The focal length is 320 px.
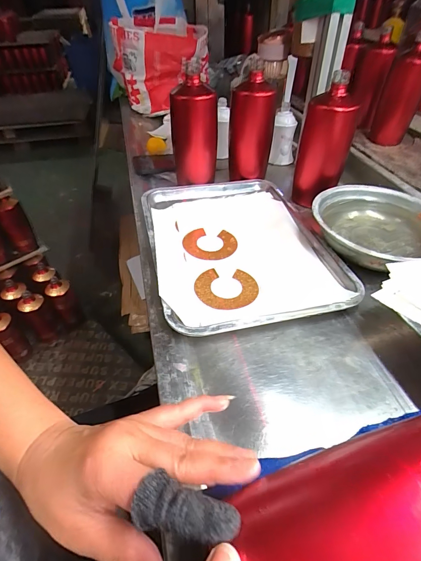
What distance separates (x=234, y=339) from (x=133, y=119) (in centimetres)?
89.3

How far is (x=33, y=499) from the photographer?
206 millimetres

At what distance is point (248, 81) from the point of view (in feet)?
1.816

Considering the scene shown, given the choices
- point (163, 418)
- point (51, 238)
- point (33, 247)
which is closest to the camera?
point (163, 418)

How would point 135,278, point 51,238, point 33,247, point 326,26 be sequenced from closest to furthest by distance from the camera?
point 326,26
point 33,247
point 135,278
point 51,238

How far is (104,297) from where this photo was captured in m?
1.345

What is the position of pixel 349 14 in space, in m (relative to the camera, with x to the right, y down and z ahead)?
(0.236, -0.451, 0.548)

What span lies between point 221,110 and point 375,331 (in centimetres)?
58.1

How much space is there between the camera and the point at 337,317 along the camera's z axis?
40.4cm

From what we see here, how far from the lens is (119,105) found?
48.15 inches

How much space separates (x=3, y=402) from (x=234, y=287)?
0.277 metres

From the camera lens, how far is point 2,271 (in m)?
1.065

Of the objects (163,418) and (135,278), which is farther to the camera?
(135,278)

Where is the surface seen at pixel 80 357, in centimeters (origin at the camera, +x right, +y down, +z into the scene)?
(-42.5, 25.1, 104.6)

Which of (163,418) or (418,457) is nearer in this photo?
(418,457)

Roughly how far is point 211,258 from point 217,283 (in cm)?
5.8

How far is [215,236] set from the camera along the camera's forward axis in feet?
1.694

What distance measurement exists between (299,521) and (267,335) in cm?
21.8

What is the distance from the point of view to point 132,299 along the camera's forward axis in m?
1.237

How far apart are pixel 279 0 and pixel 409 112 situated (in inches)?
39.88

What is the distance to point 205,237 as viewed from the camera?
51.1 cm

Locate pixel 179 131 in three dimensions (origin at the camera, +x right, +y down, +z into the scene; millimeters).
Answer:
(-58, -279, 602)

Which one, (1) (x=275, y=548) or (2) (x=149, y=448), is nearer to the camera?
(1) (x=275, y=548)
